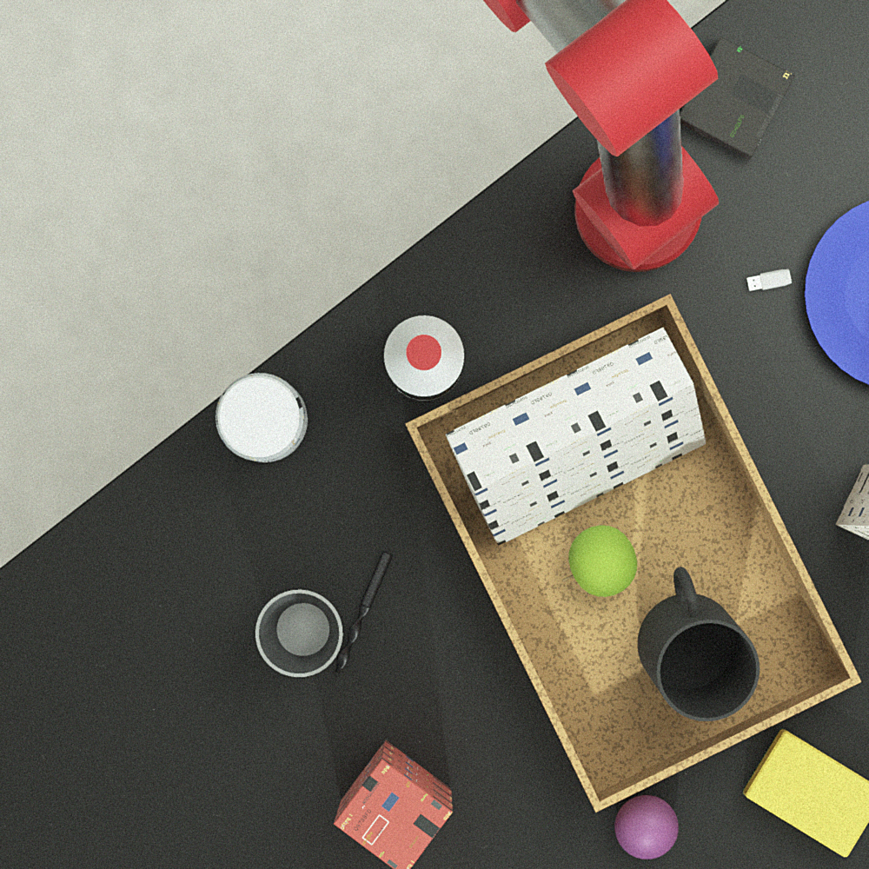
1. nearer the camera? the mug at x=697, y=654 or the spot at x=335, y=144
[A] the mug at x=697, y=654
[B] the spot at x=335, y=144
A
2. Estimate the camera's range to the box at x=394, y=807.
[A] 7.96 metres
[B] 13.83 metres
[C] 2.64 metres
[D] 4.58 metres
C
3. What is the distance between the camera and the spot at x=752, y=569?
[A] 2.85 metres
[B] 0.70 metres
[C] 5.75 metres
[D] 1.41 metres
A
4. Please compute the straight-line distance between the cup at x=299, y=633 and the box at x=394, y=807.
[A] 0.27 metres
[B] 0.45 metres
A
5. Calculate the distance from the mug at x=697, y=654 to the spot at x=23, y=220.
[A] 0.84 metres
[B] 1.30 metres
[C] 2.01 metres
B
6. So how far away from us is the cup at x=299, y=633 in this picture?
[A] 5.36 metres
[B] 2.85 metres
B
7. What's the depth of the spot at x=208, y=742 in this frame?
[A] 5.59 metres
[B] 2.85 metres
B
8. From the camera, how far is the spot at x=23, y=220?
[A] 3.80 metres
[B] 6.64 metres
A
